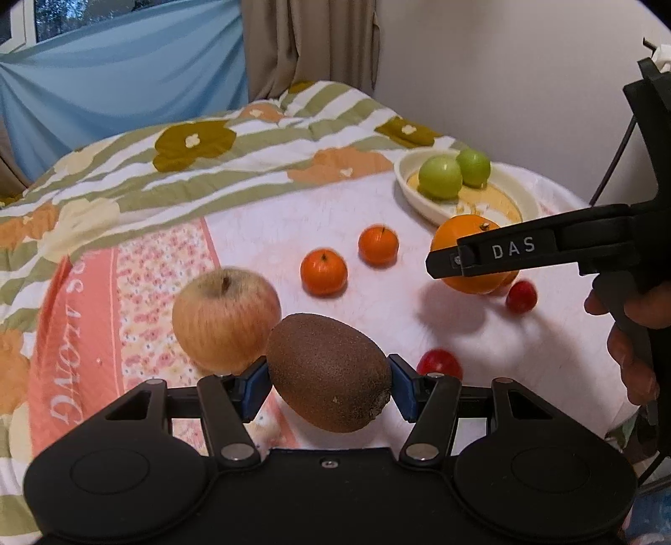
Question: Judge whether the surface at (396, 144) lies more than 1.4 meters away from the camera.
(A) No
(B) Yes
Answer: A

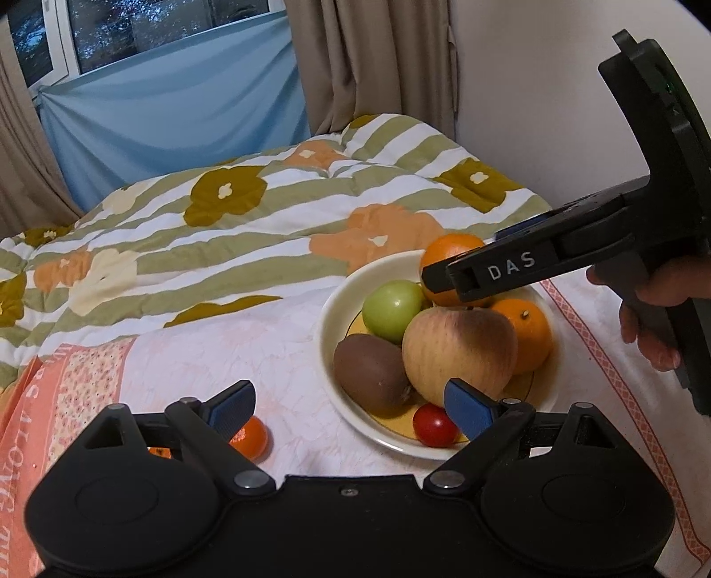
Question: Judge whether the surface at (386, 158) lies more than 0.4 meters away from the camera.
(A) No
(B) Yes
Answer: B

